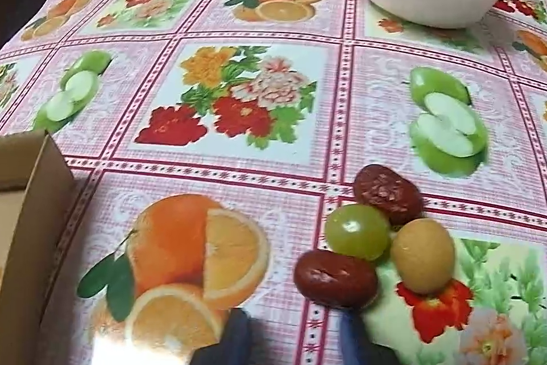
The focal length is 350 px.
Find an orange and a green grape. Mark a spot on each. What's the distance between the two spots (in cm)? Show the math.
Orange: pixel (236, 263), depth ≈ 14.0 cm
Green grape: pixel (356, 230), depth ≈ 12.9 cm
Gap in the image plane ≈ 4.8 cm
Depth gap = 14.0 − 12.9 = 1.1 cm
Distance = √(gap in the image plane² + depth gap²) = √(4.8² + 1.1²) = 4.9 cm
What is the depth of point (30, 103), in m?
0.198
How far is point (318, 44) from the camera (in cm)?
21.2
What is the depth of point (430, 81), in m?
0.195
